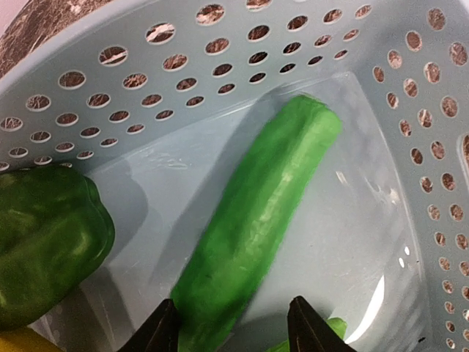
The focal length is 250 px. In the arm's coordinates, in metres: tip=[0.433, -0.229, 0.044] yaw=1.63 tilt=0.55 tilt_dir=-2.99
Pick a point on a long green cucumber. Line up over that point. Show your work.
Long green cucumber: at (231, 259)
Spot straight below the gripper: (234, 310)
Offset right in the picture ≈ -0.001 m
Offset up in the picture ≈ 0.023 m
Picture right, in the arm's axes = (cos(yaw), sin(yaw)) = (cos(1.63), sin(1.63)) = (-0.059, 0.998)
Picture up, in the arm's axes = (-sin(yaw), cos(yaw)) = (-0.998, -0.059)
Move = offset right * picture right + offset up * picture up = -0.001 * (-0.059, 0.998) + 0.023 * (-0.998, -0.059) = (-0.023, -0.002) m
Goal = tip + move = (0.433, -0.229) + (-0.023, -0.002) = (0.410, -0.231) m
Distance to move = sqrt((-0.023)^2 + (-0.002)^2) = 0.023 m
Already lined up (within 0.02 m)? 0.023 >= 0.02, so no
